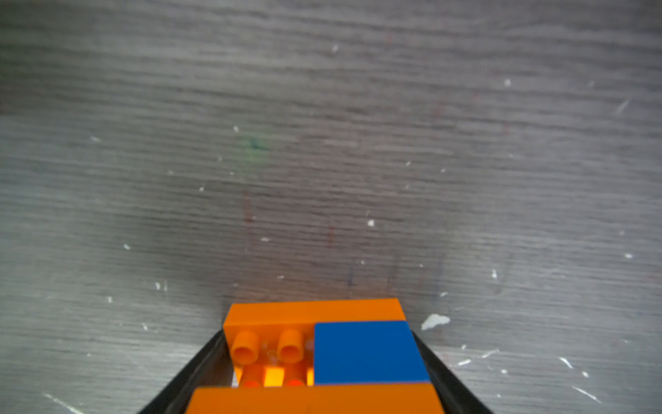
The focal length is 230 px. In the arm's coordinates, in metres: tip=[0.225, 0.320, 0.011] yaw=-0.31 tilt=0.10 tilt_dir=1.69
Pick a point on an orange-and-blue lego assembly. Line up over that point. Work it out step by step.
Orange-and-blue lego assembly: at (311, 311)
Going straight down, the gripper lands at: (323, 340)
Error right in the picture ≈ -0.004 m
Error up in the picture ≈ 0.020 m
Picture right, in the arm's axes = (cos(yaw), sin(yaw)) = (cos(-0.31), sin(-0.31)) = (0.952, -0.305)
Picture up, in the arm's axes = (-sin(yaw), cos(yaw)) = (0.305, 0.952)
Move = error right × picture right + error up × picture up = -0.004 × (0.952, -0.305) + 0.020 × (0.305, 0.952) = (0.002, 0.020) m
Goal = tip + move = (0.225, 0.320) + (0.002, 0.020) = (0.227, 0.340) m
Distance to move = √(0.002² + 0.020²) = 0.02010 m
Lined up before moving (within 0.02 m)? 0.02010 ≥ 0.02, so no
